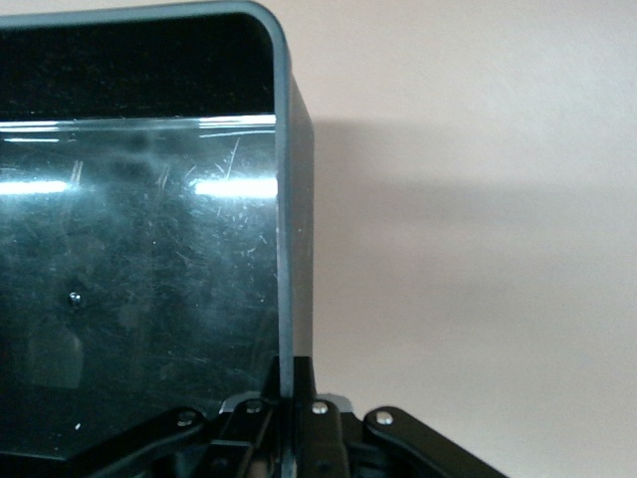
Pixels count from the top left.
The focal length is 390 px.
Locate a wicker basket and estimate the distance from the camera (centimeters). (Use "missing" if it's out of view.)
missing

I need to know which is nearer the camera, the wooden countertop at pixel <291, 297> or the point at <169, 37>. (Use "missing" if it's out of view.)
missing

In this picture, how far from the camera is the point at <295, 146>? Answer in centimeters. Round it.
From the viewpoint of this photo, the point at <295, 146> is 13 centimeters away.

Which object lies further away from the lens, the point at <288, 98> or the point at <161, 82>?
Of the point at <288, 98> and the point at <161, 82>, the one sitting further away is the point at <161, 82>.

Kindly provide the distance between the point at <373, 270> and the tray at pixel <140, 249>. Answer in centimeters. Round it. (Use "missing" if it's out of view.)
A string stretched from the point at <373, 270> to the tray at pixel <140, 249> would measure 17 centimeters.

